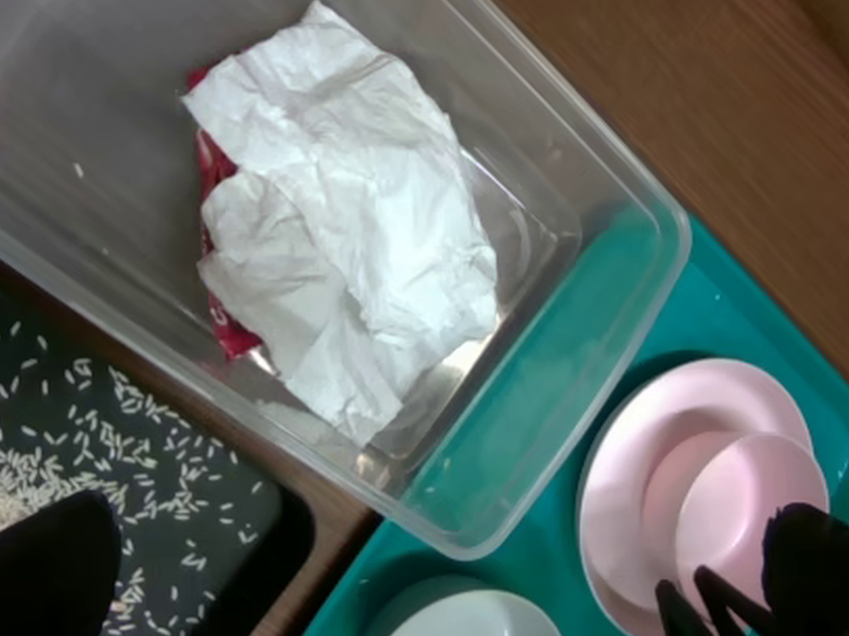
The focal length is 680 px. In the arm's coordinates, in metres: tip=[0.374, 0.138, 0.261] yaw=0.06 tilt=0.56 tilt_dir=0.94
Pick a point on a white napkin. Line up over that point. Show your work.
White napkin: pixel (351, 270)
Spot straight below the gripper: (258, 347)
Error right in the image ~ 0.040 m
Error up in the image ~ 0.034 m
Image right, in the arm's axes = (cos(yaw), sin(yaw)) = (cos(0.06), sin(0.06)) = (0.998, 0.060)
Image up, in the arm's axes = (-sin(yaw), cos(yaw)) = (-0.060, 0.998)
Move = error right * image right + error up * image up = 0.040 * (0.998, 0.060) + 0.034 * (-0.060, 0.998) = (0.038, 0.036) m
Goal = tip + move = (0.374, 0.138) + (0.038, 0.036) = (0.412, 0.174) m
Length of the move = sqrt(0.038**2 + 0.036**2) = 0.052 m
Lined up before moving (within 0.02 m)? 0.052 >= 0.02, so no
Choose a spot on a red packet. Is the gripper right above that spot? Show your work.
Red packet: pixel (217, 165)
Spot straight below the gripper: (258, 347)
Error right in the image ~ -0.016 m
Error up in the image ~ 0.078 m
Image right, in the arm's axes = (cos(yaw), sin(yaw)) = (cos(0.06), sin(0.06)) = (0.998, 0.060)
Image up, in the arm's axes = (-sin(yaw), cos(yaw)) = (-0.060, 0.998)
Move = error right * image right + error up * image up = -0.016 * (0.998, 0.060) + 0.078 * (-0.060, 0.998) = (-0.021, 0.077) m
Goal = tip + move = (0.374, 0.138) + (-0.021, 0.077) = (0.353, 0.215) m
Length of the move = sqrt((-0.021)**2 + 0.077**2) = 0.080 m
Lined up (within 0.02 m)? 0.080 >= 0.02, so no
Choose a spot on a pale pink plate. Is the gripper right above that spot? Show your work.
Pale pink plate: pixel (718, 395)
Spot straight below the gripper: (258, 347)
Error right in the image ~ 0.293 m
Error up in the image ~ -0.046 m
Image right, in the arm's axes = (cos(yaw), sin(yaw)) = (cos(0.06), sin(0.06)) = (0.998, 0.060)
Image up, in the arm's axes = (-sin(yaw), cos(yaw)) = (-0.060, 0.998)
Move = error right * image right + error up * image up = 0.293 * (0.998, 0.060) + (-0.046) * (-0.060, 0.998) = (0.295, -0.028) m
Goal = tip + move = (0.374, 0.138) + (0.295, -0.028) = (0.669, 0.110) m
Length of the move = sqrt(0.295**2 + (-0.028)**2) = 0.296 m
Lined up (within 0.02 m)? 0.296 >= 0.02, so no
